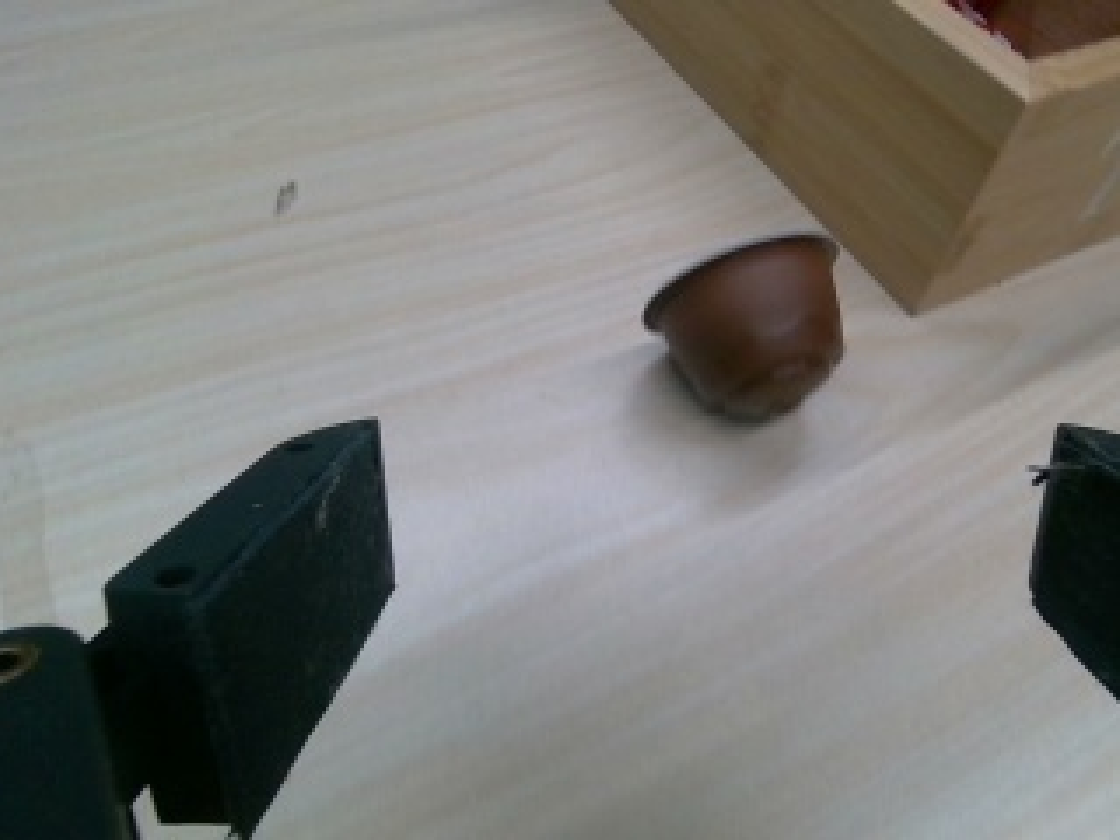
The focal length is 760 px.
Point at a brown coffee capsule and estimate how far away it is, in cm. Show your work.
Location: (743, 316)
Opposite edges: (682, 378), (830, 277)
Size in the image = √((830 - 682)² + (378 - 277)²) = 179 px
True size ≈ 4.5 cm
Distance from the camera = focal length × true size / size in the image = 760 × 4.5 / 179 = 19.1 cm
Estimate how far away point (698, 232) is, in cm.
25.1
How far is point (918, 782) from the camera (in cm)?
15.7
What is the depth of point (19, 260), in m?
0.221
